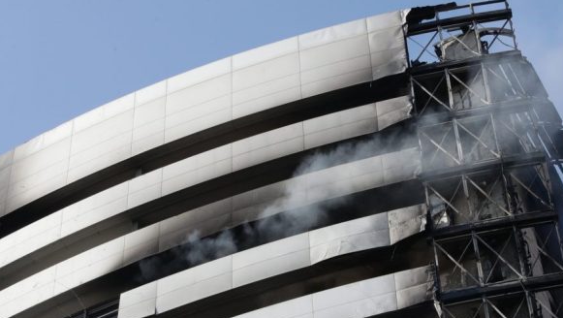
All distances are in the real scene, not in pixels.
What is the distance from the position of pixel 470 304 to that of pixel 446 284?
1532mm

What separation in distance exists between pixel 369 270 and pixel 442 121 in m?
6.04

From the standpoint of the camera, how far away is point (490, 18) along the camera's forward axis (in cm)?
5423

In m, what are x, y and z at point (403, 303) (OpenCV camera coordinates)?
(4.14, 4.91, 47.02)

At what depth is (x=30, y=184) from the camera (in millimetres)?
56929

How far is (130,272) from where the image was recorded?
2076 inches

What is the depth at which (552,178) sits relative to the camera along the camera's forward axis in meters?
53.4

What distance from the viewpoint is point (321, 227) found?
51746 mm

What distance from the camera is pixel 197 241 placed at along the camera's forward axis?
52212 mm

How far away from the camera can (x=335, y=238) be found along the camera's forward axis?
4902 cm

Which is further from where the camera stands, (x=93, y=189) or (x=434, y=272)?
(x=93, y=189)

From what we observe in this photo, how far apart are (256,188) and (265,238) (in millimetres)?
1951

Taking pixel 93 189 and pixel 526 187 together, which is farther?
pixel 93 189

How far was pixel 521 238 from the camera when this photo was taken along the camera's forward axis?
155 feet

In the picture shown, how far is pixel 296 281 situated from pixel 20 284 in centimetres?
1157

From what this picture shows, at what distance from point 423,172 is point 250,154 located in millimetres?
7078

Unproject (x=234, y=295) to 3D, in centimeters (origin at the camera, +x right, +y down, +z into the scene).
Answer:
(-171, 490, 5004)

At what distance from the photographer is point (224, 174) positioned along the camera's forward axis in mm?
52429

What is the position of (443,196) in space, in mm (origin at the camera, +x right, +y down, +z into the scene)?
(5792, 1336, 49564)

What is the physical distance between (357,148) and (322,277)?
520 centimetres
